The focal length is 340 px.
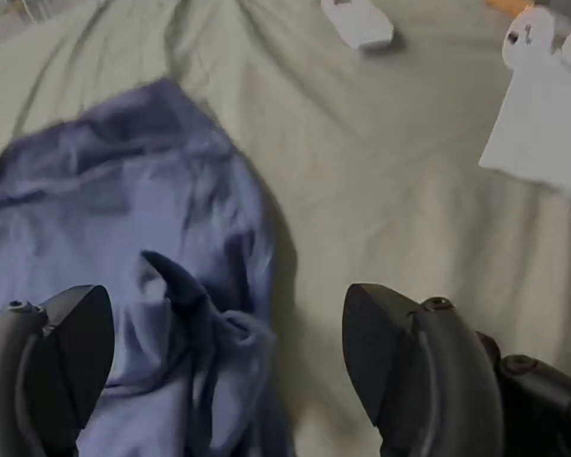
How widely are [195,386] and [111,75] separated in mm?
364

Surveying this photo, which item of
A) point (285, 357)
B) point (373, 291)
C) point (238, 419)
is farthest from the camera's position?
point (285, 357)

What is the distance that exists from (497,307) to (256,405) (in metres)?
0.135

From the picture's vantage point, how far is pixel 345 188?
0.222 m

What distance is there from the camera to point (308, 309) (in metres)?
0.185

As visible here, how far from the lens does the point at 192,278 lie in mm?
166

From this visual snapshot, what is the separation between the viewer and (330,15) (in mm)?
339

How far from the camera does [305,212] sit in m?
0.216

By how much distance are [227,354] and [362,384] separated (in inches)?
2.95

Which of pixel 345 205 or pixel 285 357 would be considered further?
pixel 345 205

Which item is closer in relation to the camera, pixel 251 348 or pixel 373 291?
pixel 373 291

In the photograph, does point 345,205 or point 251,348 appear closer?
point 251,348

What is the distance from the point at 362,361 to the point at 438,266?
101 mm

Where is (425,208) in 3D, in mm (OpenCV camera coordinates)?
(89, -9, 206)

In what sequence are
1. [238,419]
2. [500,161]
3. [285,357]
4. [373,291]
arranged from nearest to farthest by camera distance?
[373,291] < [238,419] < [285,357] < [500,161]

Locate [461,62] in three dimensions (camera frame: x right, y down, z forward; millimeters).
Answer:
(179, -148, 277)

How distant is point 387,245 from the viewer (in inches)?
7.79

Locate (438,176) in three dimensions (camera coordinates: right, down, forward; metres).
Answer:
(0.105, -0.030, 0.217)

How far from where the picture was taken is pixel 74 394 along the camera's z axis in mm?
75

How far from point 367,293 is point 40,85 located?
502 mm

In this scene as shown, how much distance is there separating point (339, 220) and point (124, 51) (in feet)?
1.238

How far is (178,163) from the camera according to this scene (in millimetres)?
229

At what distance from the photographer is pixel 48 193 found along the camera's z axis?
0.226 meters
